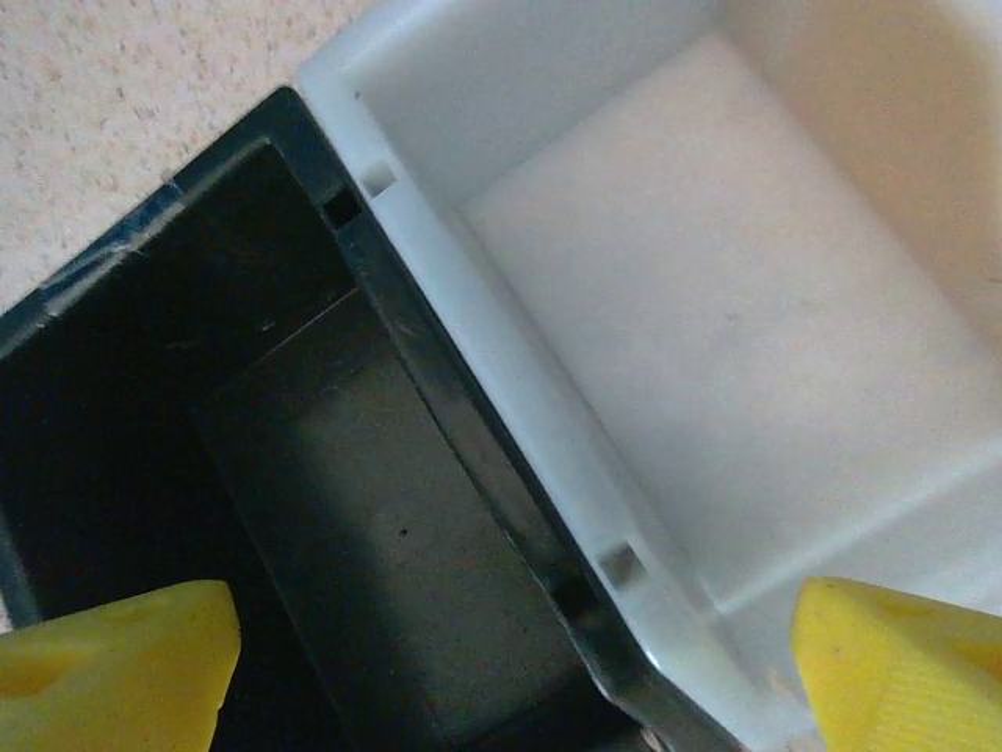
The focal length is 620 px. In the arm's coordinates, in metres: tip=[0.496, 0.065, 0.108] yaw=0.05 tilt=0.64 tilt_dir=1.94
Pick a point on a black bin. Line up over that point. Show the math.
Black bin: pixel (362, 472)
Where the gripper would land: (533, 589)
Gap right in the picture ≈ -0.072 m
Gap up in the picture ≈ 0.022 m
Picture right, in the arm's axes = (cos(yaw), sin(yaw)) = (cos(0.05), sin(0.05)) = (0.999, 0.050)
Picture up, in the arm's axes = (-sin(yaw), cos(yaw)) = (-0.050, 0.999)
Move = gap right · picture right + gap up · picture up = -0.072 · (0.999, 0.050) + 0.022 · (-0.050, 0.999) = (-0.073, 0.018) m
Goal = tip + move = (0.496, 0.065) + (-0.073, 0.018) = (0.423, 0.083) m
Distance to move = √((-0.073)² + 0.018²) = 0.075 m
Lined up before the move (within 0.02 m)? 0.075 ≥ 0.02, so no
